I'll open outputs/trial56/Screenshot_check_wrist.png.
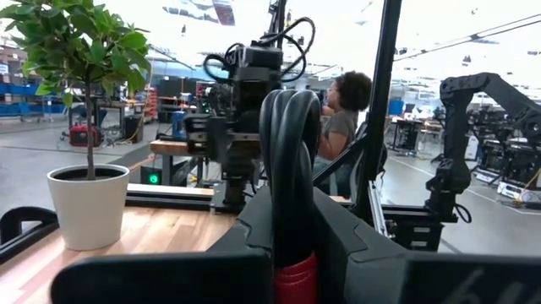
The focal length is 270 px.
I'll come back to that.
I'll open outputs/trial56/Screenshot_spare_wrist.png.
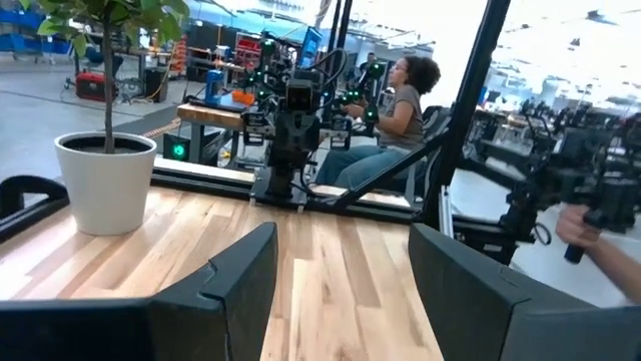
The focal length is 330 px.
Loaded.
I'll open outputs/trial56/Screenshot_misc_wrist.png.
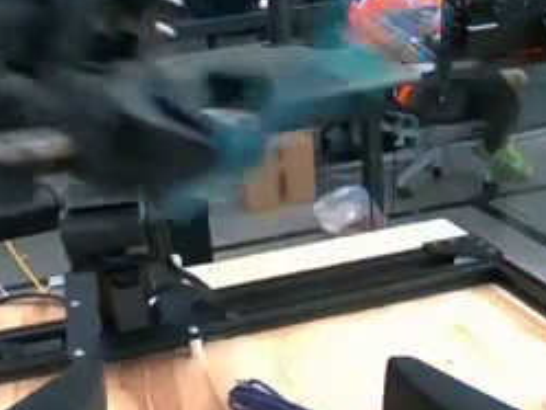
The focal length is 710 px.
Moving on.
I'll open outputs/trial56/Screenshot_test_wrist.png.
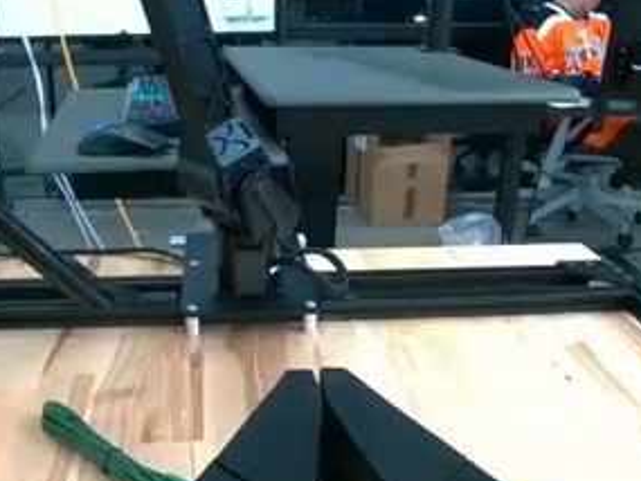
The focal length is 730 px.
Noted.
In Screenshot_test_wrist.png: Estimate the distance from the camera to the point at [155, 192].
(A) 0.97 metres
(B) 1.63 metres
A
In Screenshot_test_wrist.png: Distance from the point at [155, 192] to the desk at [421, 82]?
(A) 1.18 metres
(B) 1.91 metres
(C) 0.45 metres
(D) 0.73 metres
C
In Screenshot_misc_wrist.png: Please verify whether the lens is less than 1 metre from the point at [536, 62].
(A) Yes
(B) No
B
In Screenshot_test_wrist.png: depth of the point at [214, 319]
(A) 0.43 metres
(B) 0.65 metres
B
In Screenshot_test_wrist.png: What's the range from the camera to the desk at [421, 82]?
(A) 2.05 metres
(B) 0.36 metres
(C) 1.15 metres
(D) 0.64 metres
C
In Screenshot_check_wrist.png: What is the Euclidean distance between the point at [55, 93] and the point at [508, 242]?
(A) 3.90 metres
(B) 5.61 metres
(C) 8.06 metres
A
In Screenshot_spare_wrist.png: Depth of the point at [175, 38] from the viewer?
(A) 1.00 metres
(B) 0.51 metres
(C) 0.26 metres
B
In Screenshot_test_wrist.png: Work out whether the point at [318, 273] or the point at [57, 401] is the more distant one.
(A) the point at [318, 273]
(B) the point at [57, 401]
A
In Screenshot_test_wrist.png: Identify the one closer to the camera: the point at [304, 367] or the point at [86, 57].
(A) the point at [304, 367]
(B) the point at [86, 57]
A
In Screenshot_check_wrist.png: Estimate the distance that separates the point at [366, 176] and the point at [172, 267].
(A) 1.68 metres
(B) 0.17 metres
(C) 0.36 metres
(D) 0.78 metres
D
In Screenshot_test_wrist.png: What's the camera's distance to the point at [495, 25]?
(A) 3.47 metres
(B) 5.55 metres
A
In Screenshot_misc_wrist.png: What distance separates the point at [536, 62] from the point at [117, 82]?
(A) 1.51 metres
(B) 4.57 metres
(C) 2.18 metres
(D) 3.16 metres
C
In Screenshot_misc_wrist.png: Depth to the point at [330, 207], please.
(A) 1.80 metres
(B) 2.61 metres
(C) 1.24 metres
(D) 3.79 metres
B
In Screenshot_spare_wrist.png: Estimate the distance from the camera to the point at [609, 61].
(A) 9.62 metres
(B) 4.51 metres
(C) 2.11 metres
B
